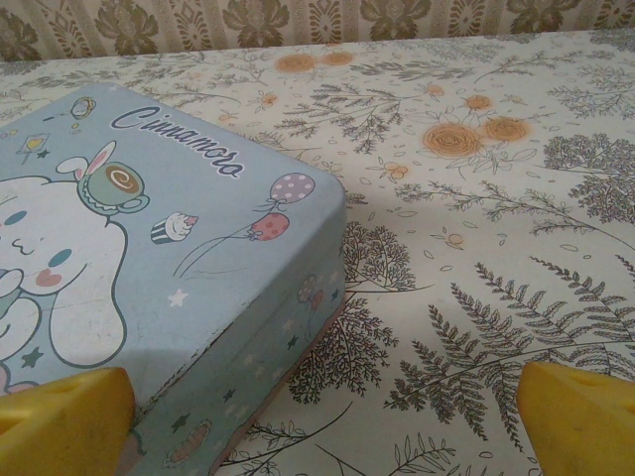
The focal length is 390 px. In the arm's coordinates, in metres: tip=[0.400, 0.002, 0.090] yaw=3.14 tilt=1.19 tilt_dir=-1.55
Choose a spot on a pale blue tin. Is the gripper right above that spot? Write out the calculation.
Pale blue tin: at (169, 258)
Where the gripper would land: (340, 463)
Offset right in the image ≈ -0.051 m
Offset up in the image ≈ 0.045 m
Image right, in the arm's axes = (cos(yaw), sin(yaw)) = (cos(3.14), sin(3.14)) = (-1.000, 0.002)
Image up, in the arm's axes = (-sin(yaw), cos(yaw)) = (-0.002, -1.000)
Move = offset right × image right + offset up × image up = -0.051 × (-1.000, 0.002) + 0.045 × (-0.002, -1.000) = (0.051, -0.045) m
New position = tip + move = (0.400, 0.002) + (0.051, -0.045) = (0.451, -0.043) m
Length of the move = √(0.051² + (-0.045)²) = 0.068 m
Lined up (within 0.02 m)? 0.068 ≥ 0.02, so no
